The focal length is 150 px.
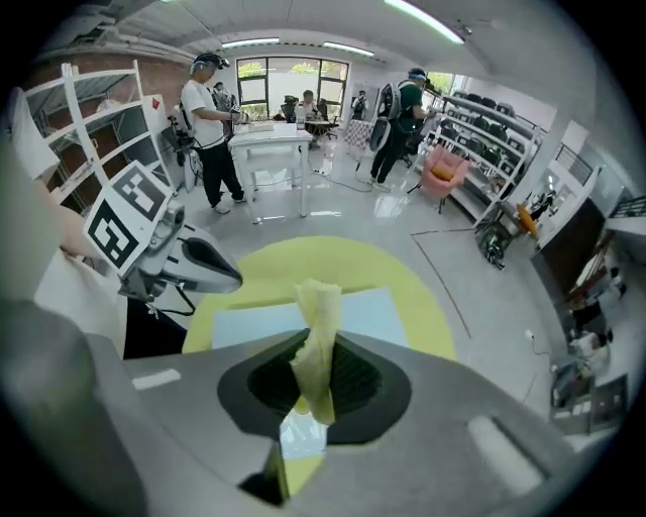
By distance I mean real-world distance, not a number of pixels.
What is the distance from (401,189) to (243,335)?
9.177 feet

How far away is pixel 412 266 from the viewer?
1.312m

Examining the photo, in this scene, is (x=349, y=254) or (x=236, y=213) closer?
(x=349, y=254)

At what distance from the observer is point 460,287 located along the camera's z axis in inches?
47.37

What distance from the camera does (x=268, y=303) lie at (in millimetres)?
306

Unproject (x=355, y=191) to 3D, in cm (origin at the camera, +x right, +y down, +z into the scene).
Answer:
(50.9, -89.1, 200.9)

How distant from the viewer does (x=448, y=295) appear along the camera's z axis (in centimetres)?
114.6

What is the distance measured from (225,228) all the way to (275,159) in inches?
32.95

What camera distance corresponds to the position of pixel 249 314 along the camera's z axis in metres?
0.234

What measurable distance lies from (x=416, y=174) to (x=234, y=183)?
3.572 meters

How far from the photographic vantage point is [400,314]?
1.015 feet

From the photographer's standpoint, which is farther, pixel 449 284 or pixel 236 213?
pixel 236 213

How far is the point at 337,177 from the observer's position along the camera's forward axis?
2224 millimetres

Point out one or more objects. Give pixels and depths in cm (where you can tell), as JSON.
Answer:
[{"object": "board", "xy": [253, 324], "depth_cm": 22.5}, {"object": "cloth", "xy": [319, 303]}]

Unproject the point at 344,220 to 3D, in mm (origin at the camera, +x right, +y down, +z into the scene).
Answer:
(272, -370, 1600)

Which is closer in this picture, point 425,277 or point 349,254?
point 349,254

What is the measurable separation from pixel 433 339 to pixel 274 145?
132.5cm

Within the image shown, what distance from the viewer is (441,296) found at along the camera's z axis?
1135mm
